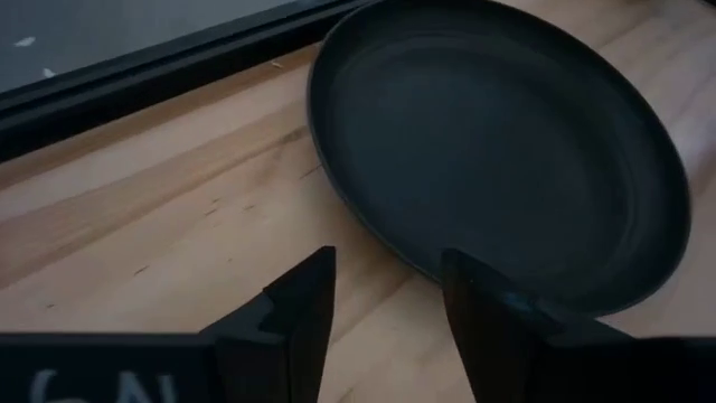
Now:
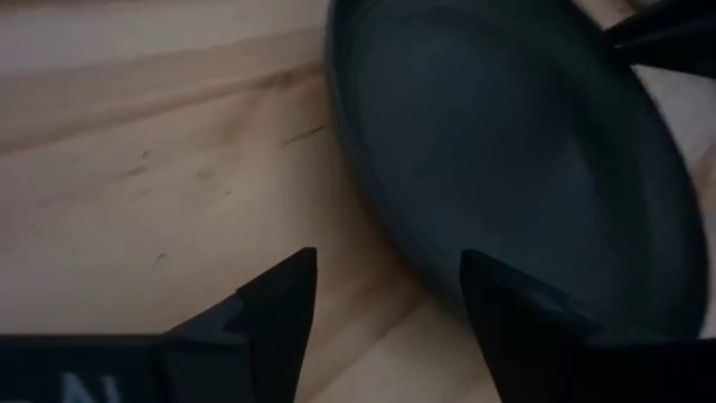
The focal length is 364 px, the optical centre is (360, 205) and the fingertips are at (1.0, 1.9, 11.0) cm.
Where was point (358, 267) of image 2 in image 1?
[359, 253]
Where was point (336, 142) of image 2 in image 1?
[326, 176]
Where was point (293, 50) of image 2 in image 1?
[297, 116]
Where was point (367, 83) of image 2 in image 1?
[351, 126]
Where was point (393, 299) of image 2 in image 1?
[388, 273]
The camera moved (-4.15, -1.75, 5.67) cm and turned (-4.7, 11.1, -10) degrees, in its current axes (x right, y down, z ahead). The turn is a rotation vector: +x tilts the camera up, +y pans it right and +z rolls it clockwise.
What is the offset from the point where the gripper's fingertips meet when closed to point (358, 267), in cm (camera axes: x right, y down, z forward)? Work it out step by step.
Match in image 1: (359, 253)
Lens distortion: small
Corrected for the turn = (359, 253) rotated by (4.7, -11.1, 10) degrees = (282, 217)
Disparity in x = 282 - 358 = -76 px
Pixels from centre = 282 - 360 = -78 px
Depth = (focal length × move right - pixels from centre × move ahead) / disparity = (364 × (-4.15) - (-78) × 5.67) / (-76) = (-1510.6 - (-442.26)) / (-76) = -1068.34 / (-76) = 14.1 cm
Right of the camera = (x - centre x) × depth / focal length = (358 - 360) × 14.1 / 364 = -0.1 cm
Down from the camera = (y - centre y) × depth / focal length = (267 - 205) × 14.1 / 364 = 2.4 cm
From the fingertips = (right, down, depth) - fingertips = (-0.1, 2.4, 14.1) - (1.0, 1.9, 11.0) = (-1.1, 0.5, 3.1) cm
Would the fingertips close on that exact spot? no
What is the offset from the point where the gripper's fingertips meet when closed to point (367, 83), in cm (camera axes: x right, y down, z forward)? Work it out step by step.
Match in image 1: (351, 126)
Lens distortion: small
Corrected for the turn = (351, 126) rotated by (4.7, -11.1, 10) degrees = (296, 85)
Disparity in x = 296 - 367 = -71 px
Pixels from centre = 296 - 360 = -64 px
Depth = (focal length × move right - pixels from centre × move ahead) / disparity = (364 × (-4.15) - (-64) × 5.67) / (-71) = (-1510.6 - (-362.88)) / (-71) = -1147.72 / (-71) = 16.2 cm
Right of the camera = (x - centre x) × depth / focal length = (367 - 360) × 16.2 / 364 = 0.3 cm
Down from the camera = (y - centre y) × depth / focal length = (83 - 205) × 16.2 / 364 = -5.4 cm
From the fingertips = (right, down, depth) - fingertips = (0.3, -5.4, 16.2) - (1.0, 1.9, 11.0) = (-0.7, -7.3, 5.2) cm
Would the fingertips close on that exact spot? no
